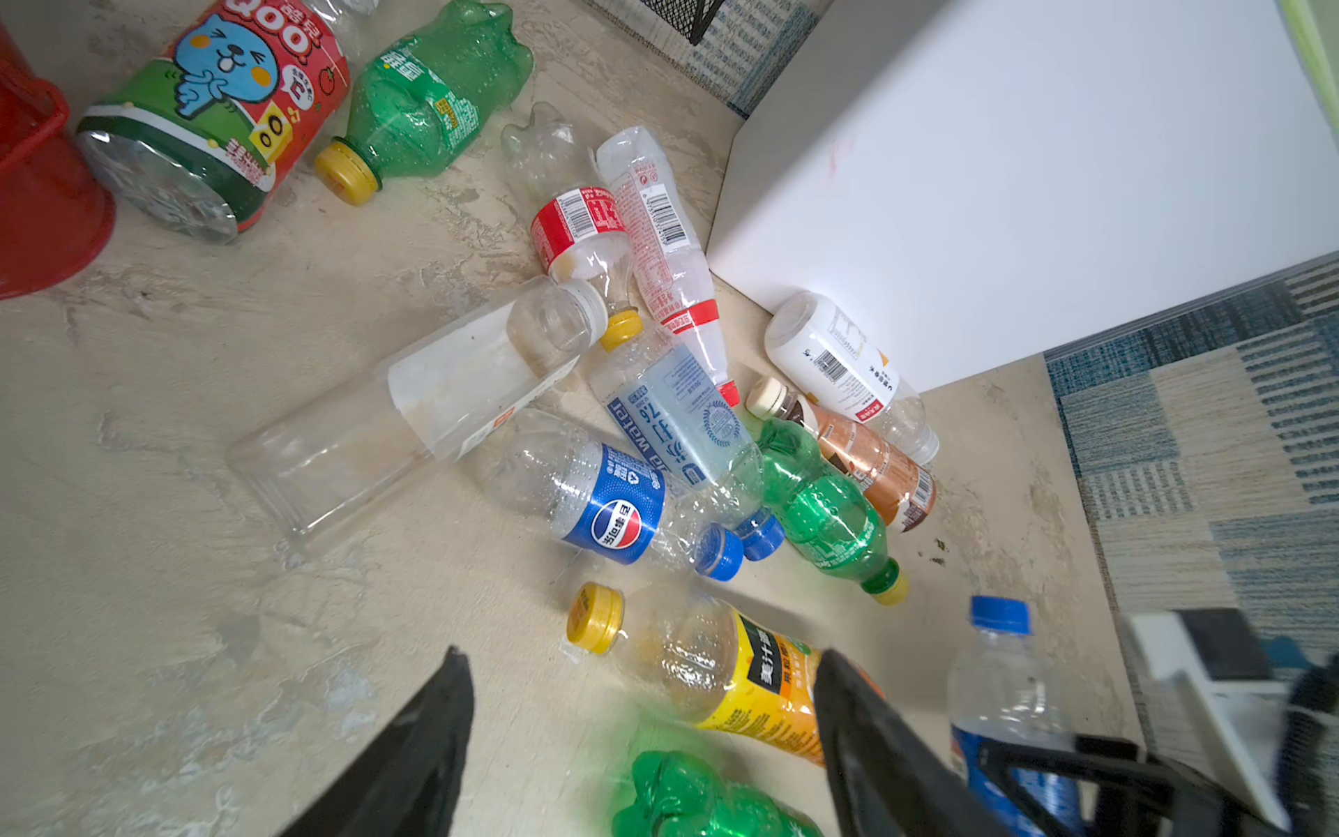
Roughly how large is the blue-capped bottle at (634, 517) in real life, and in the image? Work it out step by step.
Actual size ≈ 16.1 cm
Edges: (493, 440), (736, 573)
Size in the image = √((736 − 493)² + (573 − 440)²) = 277 px
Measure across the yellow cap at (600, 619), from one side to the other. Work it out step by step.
Actual size ≈ 2.8 cm
Edges: (571, 608), (620, 627)
Size in the image = √((620 − 571)² + (627 − 608)²) = 53 px
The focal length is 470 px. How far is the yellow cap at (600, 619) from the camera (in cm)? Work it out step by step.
Distance = focal length × actual size / size in the image = 470 × 2.8 / 53 = 24.8 cm
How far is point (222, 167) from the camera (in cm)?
20.5
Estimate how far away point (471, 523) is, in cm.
25.8
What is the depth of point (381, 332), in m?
0.267
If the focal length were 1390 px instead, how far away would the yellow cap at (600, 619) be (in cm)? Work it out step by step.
Distance = focal length × actual size / size in the image = 1390 × 2.8 / 53 = 73.4 cm
